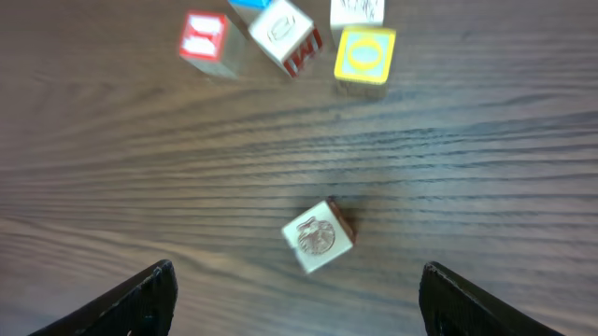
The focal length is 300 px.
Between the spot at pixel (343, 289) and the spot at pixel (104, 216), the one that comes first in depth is the spot at pixel (343, 289).
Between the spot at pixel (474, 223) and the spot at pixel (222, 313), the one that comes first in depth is the spot at pixel (474, 223).
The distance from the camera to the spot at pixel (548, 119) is 17.0 cm.
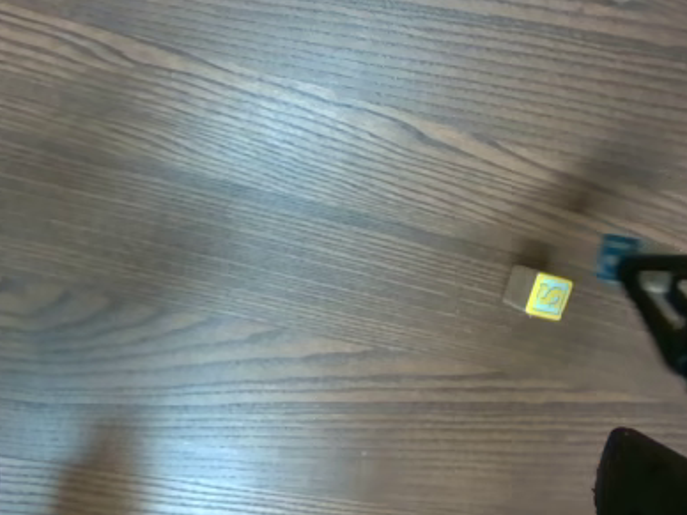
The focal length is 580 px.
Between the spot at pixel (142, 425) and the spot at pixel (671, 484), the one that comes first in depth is the spot at pixel (671, 484).
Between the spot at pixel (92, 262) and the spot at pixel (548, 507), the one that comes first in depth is the spot at pixel (92, 262).
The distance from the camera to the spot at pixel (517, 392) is 46.1 cm.
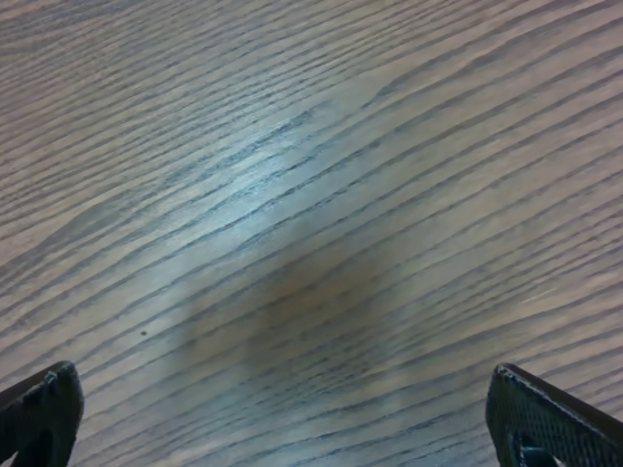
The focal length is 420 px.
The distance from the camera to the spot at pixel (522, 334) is 19.1 cm.
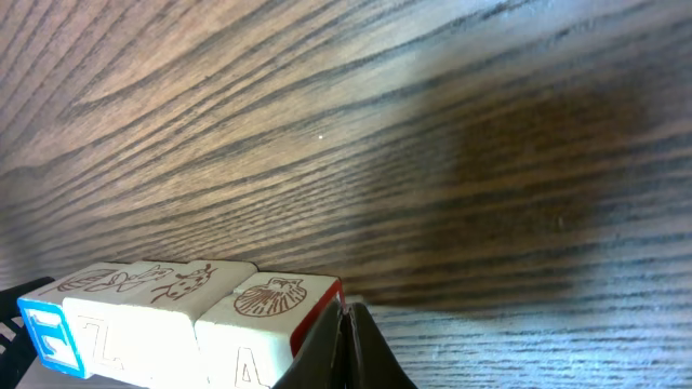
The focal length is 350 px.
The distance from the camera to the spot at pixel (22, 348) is 13.3 cm.
